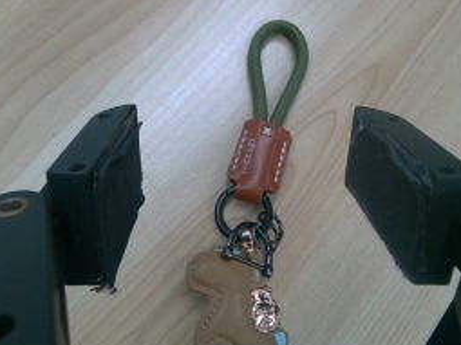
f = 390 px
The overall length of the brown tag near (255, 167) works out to 4.0 cm.
